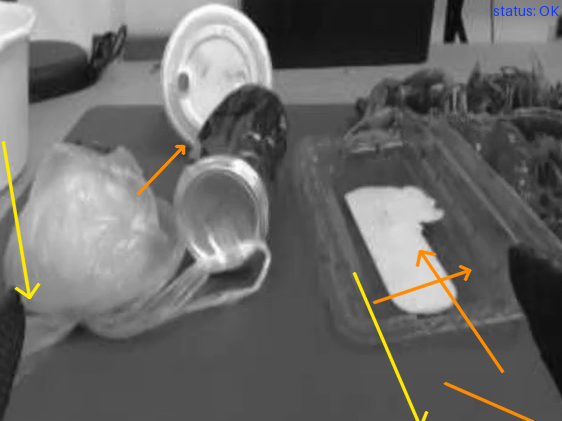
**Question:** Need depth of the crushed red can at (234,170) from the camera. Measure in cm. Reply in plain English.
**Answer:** From where the picture was taken, the crushed red can at (234,170) is about 31.6 cm away.

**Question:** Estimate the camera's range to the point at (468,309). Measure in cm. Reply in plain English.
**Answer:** The photo places the point at (468,309) at a depth of 30.6 cm.

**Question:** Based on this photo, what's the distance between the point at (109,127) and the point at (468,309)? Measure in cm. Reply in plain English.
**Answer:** The estimated distance from the point at (468,309) to the point at (109,127) is 36.9 cm.

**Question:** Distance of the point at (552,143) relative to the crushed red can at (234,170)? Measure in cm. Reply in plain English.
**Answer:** The estimated distance from the point at (552,143) to the crushed red can at (234,170) is 23.1 cm.

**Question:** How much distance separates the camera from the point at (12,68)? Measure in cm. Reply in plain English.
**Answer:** The distance between the lens and the point at (12,68) is 40.7 cm.

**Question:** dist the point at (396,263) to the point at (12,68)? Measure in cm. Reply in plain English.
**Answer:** In the real scene, the point at (396,263) and the point at (12,68) are separated by 28.5 cm, point to point.

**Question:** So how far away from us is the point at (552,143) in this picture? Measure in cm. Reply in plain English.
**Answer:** The point at (552,143) lies at roughly 41.8 cm from the camera.

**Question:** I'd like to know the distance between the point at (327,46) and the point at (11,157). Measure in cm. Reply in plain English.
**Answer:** Measured point to point, the point at (327,46) and the point at (11,157) are 40.6 cm apart.

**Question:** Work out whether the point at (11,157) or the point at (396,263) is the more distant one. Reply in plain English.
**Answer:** Of the point at (11,157) and the point at (396,263), the one with the larger depth is the point at (11,157).

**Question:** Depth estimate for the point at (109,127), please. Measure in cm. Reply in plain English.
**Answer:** The photo places the point at (109,127) at a depth of 55.0 cm.

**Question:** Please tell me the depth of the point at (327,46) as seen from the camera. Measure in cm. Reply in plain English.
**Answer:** The photo places the point at (327,46) at a depth of 72.2 cm.

